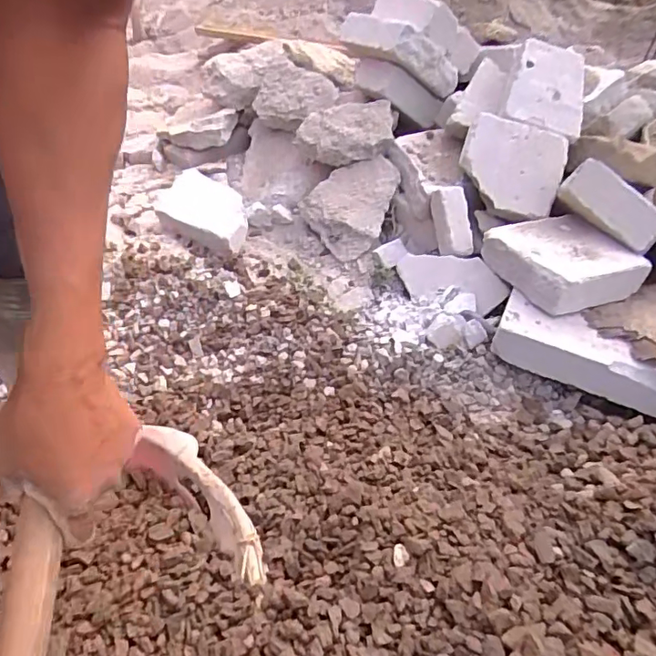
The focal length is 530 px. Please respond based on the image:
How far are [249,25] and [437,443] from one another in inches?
88.68

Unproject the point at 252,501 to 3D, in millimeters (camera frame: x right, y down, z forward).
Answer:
(-101, 233, 714)

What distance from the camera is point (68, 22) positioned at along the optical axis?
0.32 metres

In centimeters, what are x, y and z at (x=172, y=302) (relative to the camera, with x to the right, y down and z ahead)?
(-30.5, -4.9, 104.2)

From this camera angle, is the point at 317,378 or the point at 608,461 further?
the point at 317,378

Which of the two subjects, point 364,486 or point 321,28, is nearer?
point 364,486

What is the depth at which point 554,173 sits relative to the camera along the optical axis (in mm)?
1045

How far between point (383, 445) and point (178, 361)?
42.8 centimetres

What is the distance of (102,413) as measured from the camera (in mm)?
371

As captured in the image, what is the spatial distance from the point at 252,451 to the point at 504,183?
2.278ft

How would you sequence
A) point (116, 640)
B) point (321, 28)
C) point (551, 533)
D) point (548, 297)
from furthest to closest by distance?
point (321, 28) > point (548, 297) > point (551, 533) > point (116, 640)

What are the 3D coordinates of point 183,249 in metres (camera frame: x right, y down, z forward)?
(-0.304, -0.166, 1.116)

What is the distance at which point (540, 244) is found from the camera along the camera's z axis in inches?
37.99

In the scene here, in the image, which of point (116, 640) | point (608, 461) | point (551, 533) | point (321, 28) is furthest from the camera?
point (321, 28)

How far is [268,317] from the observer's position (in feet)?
3.37

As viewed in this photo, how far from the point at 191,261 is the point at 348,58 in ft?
2.49

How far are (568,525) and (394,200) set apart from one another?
2.462ft

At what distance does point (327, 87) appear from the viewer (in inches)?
48.93

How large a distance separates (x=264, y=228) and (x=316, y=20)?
1.68m

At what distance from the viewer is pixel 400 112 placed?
4.078 feet

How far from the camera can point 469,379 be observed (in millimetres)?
947

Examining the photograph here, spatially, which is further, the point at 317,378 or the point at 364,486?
the point at 317,378

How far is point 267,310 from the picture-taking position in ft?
3.41
